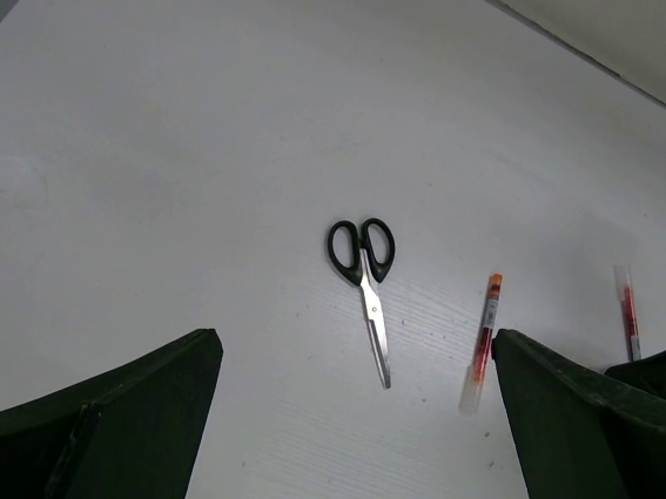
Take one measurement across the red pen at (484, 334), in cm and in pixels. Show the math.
Real size ≈ 14.3 cm
Opposite edges: (466, 414), (499, 273)
Size in pixels = √((499 − 466)² + (414 − 273)²) = 145 px
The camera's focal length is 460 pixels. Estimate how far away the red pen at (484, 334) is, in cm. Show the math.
Depth = focal length × real size / size in pixels = 460 × 14.3 / 145 = 45.4 cm
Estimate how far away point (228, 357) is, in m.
0.375
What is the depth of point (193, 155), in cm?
40.4
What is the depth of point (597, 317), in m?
0.493
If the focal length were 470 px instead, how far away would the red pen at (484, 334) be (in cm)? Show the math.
Depth = focal length × real size / size in pixels = 470 × 14.3 / 145 = 46.4 cm
